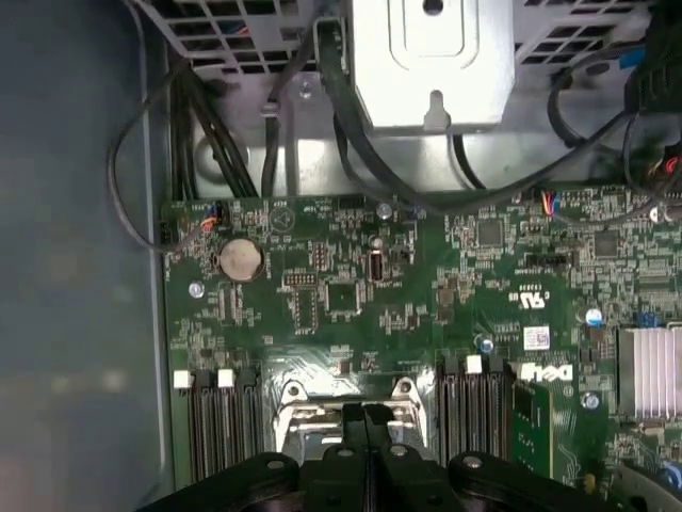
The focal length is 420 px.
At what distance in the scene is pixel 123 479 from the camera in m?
0.169

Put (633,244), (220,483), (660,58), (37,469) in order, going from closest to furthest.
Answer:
(220,483) < (37,469) < (660,58) < (633,244)

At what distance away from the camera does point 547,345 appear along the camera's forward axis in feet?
0.687

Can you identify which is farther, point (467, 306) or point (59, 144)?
point (467, 306)

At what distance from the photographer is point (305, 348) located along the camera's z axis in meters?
0.210

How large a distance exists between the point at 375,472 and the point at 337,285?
10.6 cm

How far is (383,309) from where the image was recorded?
20.9 centimetres

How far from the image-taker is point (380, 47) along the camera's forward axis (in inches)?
4.93

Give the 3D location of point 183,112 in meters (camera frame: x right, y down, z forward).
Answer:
(-0.081, -0.077, 0.220)

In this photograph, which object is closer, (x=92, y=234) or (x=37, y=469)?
(x=37, y=469)

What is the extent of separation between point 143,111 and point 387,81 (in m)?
0.114

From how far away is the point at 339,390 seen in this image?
0.210 m

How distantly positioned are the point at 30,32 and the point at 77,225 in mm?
60

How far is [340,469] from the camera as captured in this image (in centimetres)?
10.2

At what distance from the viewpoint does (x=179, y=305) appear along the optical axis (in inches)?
8.24

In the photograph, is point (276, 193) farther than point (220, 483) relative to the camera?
Yes

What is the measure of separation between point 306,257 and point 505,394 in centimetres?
11.8

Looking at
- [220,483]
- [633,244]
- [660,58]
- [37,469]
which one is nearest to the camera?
[220,483]

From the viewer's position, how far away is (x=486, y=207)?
20.3 cm

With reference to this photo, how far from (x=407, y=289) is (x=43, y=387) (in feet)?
0.493

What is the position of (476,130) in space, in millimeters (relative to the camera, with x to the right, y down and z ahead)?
(44, -41, 134)

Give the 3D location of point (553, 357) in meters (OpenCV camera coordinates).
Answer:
(0.107, 0.048, 0.210)

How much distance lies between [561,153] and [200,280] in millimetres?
196
